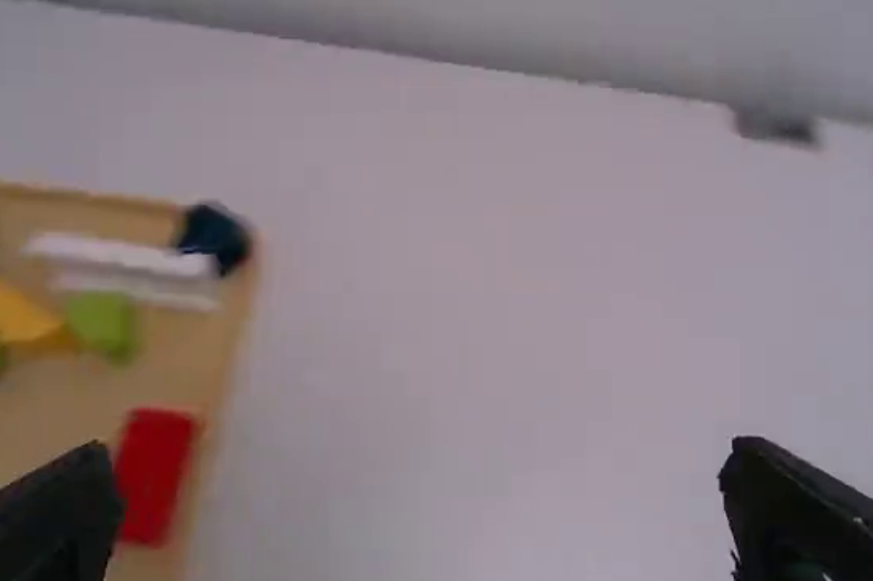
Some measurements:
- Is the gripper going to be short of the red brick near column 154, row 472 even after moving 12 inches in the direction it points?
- No.
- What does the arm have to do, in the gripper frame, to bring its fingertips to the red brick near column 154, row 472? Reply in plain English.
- In the gripper's own frame, the offset from the fingertips to the red brick near column 154, row 472 is 5.3 inches to the left, 6.5 inches down and 6.3 inches forward.
